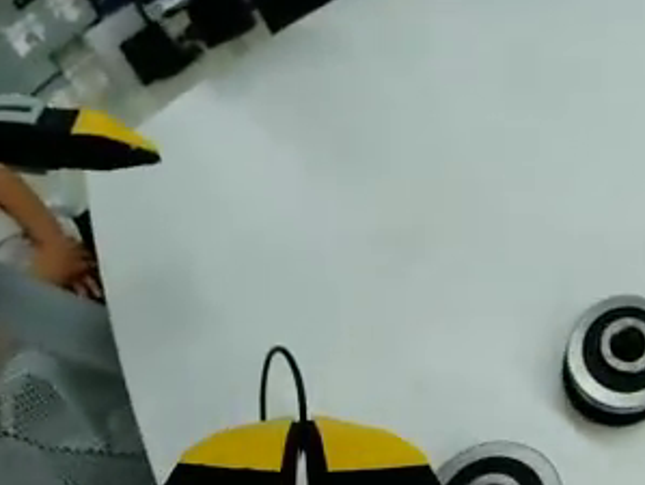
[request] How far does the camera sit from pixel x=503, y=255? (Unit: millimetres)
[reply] 187
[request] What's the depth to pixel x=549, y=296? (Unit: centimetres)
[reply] 16.4
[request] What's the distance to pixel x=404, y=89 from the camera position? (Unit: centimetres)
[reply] 31.5
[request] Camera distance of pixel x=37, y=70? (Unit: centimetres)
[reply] 429.8
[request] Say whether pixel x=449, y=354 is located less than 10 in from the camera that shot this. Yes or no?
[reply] Yes.
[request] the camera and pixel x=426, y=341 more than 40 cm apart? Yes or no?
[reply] No.
